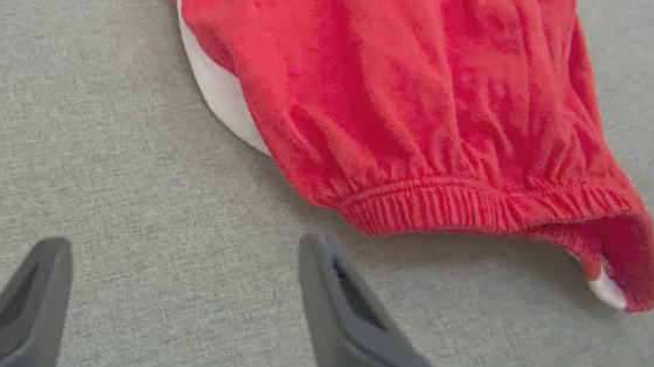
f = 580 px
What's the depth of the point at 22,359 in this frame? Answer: 74 mm
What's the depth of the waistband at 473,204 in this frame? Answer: 227 mm
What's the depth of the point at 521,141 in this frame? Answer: 247 mm
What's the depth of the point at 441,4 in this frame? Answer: 272 mm
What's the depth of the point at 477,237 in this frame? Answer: 269 mm
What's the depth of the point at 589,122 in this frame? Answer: 272 mm
